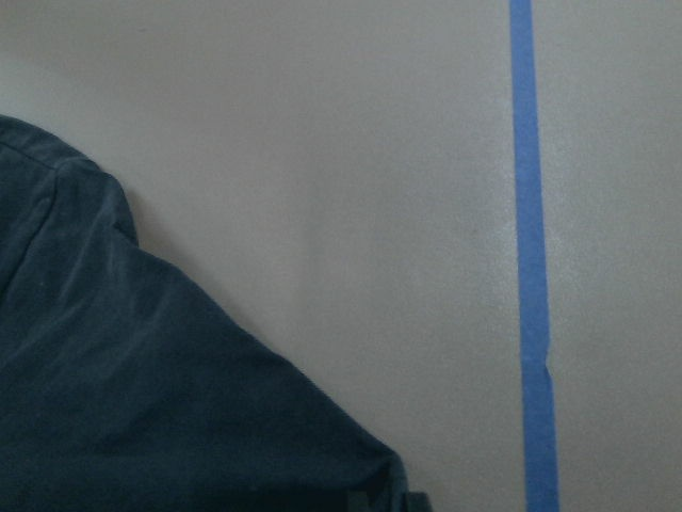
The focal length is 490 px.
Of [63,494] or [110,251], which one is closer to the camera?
[63,494]

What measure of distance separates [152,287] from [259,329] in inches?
2.01

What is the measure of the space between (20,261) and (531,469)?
239mm

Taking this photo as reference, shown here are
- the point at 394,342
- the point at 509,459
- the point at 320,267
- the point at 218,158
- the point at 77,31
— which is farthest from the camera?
the point at 77,31

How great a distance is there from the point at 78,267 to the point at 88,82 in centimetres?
12.6

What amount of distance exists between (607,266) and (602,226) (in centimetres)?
1.6

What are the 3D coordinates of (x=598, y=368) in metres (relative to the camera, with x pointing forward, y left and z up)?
(0.167, -0.087, -0.039)

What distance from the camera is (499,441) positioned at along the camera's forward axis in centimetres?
16.4

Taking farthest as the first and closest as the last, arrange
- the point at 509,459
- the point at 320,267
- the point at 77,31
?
the point at 77,31, the point at 320,267, the point at 509,459

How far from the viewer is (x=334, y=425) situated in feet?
0.572

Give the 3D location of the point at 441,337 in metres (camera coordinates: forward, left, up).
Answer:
(0.183, -0.037, -0.031)

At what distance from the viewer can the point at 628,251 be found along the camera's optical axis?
18.0 cm

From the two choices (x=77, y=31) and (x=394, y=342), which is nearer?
(x=394, y=342)

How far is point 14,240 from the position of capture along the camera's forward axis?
243mm

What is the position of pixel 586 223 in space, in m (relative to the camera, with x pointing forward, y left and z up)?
(0.188, -0.093, 0.012)

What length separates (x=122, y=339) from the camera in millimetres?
204

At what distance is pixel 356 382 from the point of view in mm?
183

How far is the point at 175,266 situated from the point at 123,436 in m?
0.071

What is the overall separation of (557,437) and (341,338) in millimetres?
82

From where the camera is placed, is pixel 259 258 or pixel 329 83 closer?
pixel 259 258

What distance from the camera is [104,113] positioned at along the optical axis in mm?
275

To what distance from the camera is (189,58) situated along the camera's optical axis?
0.912 ft

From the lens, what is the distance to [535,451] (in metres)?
0.161
